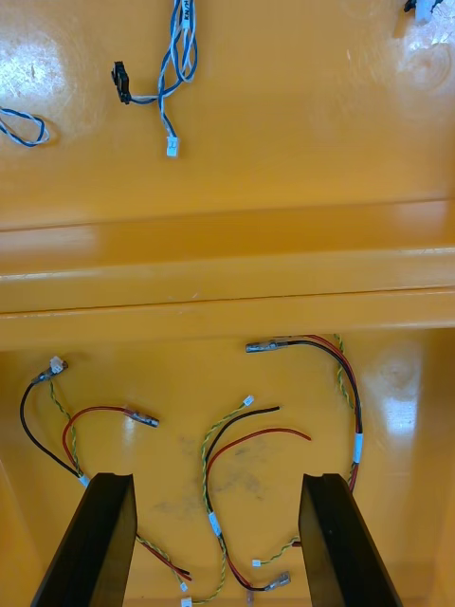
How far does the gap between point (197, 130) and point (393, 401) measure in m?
0.185

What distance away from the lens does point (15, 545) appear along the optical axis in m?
0.264

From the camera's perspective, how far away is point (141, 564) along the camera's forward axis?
28.3 cm

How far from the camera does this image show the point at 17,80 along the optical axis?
161 mm

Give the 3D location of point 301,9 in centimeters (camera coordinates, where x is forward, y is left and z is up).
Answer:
(14.9, -3.3, 11.9)

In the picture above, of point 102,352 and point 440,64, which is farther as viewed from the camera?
point 102,352

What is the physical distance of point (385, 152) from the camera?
16.9cm

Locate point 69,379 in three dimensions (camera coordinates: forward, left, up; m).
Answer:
(0.220, 0.088, -0.045)

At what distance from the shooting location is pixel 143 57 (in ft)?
0.514

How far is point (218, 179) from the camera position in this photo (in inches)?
6.90

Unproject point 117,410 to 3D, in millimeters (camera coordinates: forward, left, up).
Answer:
(225, 62, -65)

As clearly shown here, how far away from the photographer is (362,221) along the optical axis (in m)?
0.158

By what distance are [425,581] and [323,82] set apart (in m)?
0.349

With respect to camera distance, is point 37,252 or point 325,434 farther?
point 325,434

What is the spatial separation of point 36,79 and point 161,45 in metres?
0.057

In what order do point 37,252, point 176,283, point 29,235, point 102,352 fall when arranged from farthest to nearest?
1. point 102,352
2. point 29,235
3. point 37,252
4. point 176,283

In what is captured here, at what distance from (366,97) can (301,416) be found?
17.1 centimetres

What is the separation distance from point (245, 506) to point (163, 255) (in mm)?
202

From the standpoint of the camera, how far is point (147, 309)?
0.132 metres

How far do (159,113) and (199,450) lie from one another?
0.633 ft

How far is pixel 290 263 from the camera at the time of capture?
0.126m

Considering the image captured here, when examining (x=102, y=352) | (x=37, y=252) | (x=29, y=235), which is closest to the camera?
(x=37, y=252)
